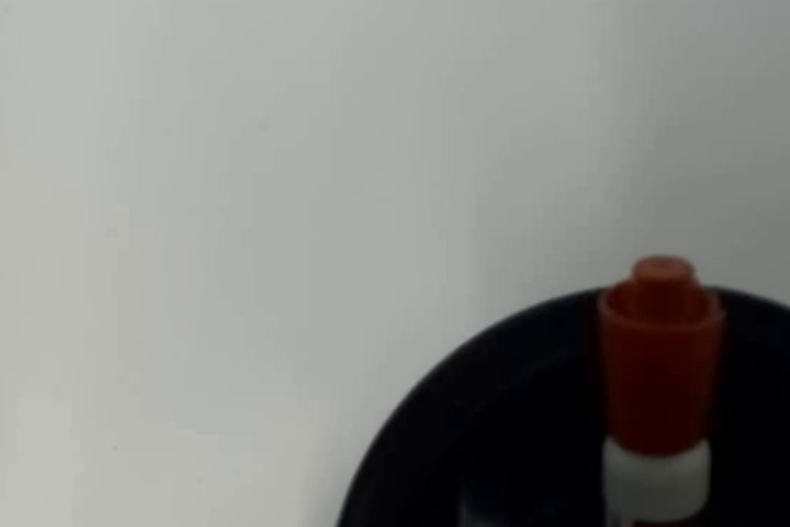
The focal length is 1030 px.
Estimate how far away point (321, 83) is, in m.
0.291
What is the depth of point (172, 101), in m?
0.294
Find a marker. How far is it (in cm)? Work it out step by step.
Pixel: (657, 309)
Edge pixels: (604, 489), (709, 489)
Apparent span = 709 - 604 = 105 px
Real span ≈ 1.5 cm
Distance from the camera = focal length × real span / apparent span = 1030 × 1.5 / 105 = 14.7 cm
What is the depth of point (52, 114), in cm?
29.6
